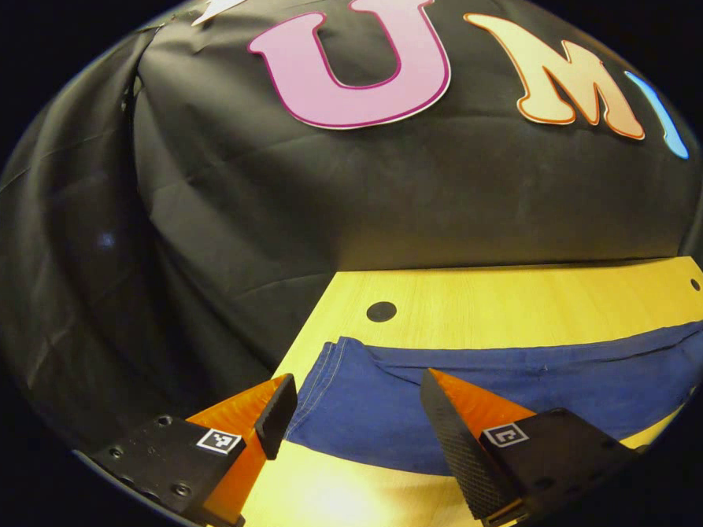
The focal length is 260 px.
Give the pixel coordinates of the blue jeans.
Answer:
[544,378]

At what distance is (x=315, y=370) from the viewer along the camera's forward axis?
0.348m

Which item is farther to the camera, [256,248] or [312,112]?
[256,248]

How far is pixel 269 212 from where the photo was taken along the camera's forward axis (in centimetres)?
48.7

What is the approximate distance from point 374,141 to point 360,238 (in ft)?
0.692

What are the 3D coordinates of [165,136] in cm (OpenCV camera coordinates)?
(-41.6, -33.1, 37.9)

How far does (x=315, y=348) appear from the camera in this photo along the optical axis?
39.7 cm

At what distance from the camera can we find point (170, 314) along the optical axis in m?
0.523

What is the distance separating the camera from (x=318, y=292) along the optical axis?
56.7 cm

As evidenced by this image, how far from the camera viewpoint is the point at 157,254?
1.609ft

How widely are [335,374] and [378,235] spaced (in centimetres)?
28.8

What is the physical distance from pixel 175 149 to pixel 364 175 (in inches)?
16.95

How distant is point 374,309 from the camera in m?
0.445

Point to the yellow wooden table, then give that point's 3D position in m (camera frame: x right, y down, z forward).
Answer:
(520, 307), at (0.288, 0.083, 0.353)

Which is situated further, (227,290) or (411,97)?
(227,290)

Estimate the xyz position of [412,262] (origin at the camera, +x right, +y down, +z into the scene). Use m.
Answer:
(0.121, -0.003, 0.492)

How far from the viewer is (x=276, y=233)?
0.510m

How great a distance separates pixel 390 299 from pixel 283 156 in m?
0.357

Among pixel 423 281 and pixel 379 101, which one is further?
pixel 423 281
